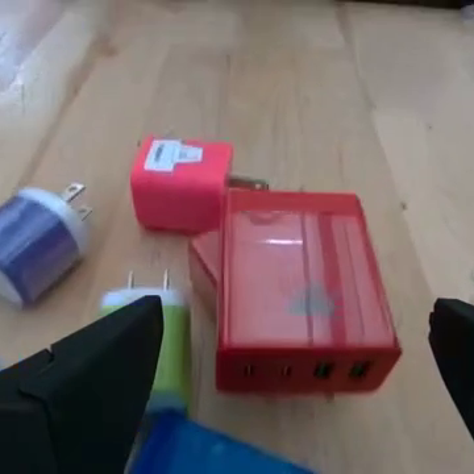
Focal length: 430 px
Q1. Toward the red block seen at [304, 290]: must the purple plug shift left or right in the frame?
A1. Right

Q2. Horizontally in the image, is the pink charger on the left or the right of the purple plug?
A2. Right

Q3. With respect to the picture, does the red block seen at [304, 290] head down or up to reach the pink charger?
A3. Up

Q4. would the red block seen at [304, 290] travel farther from the camera or closer to it on its way to the pink charger?
A4. Farther

Q5. If the gripper moves 100 mm forward, will its fingertips overshoot the purple plug? (yes/no)
A5. Yes

